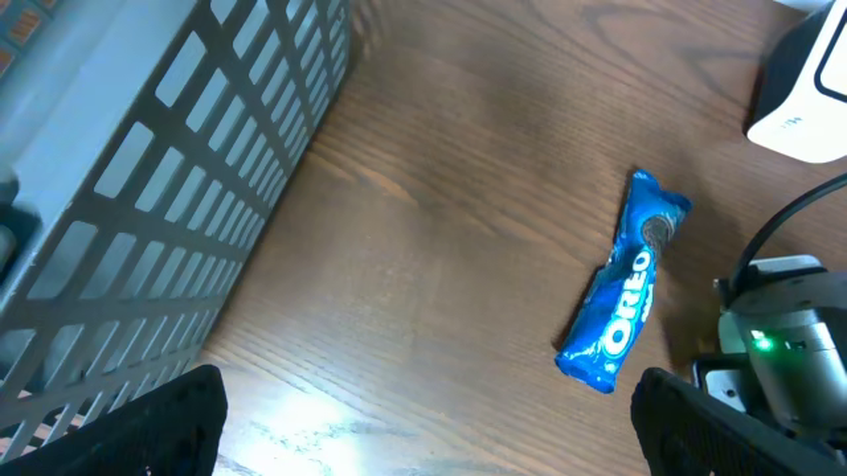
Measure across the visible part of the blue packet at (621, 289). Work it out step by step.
Actual size ≈ 18.0 cm
Opposite edges: (583, 381), (663, 191)
Size in the image = sqrt((663 - 583)^2 + (381 - 191)^2) = 206 px
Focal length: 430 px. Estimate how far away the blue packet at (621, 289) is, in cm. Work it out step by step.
Distance = focal length * actual size / size in the image = 430 * 18.0 / 206 = 37.6 cm
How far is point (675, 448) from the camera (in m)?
0.08
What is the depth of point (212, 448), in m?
0.10
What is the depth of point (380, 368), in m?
0.36
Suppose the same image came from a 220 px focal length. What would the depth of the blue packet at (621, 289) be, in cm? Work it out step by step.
Distance = focal length * actual size / size in the image = 220 * 18.0 / 206 = 19.2 cm
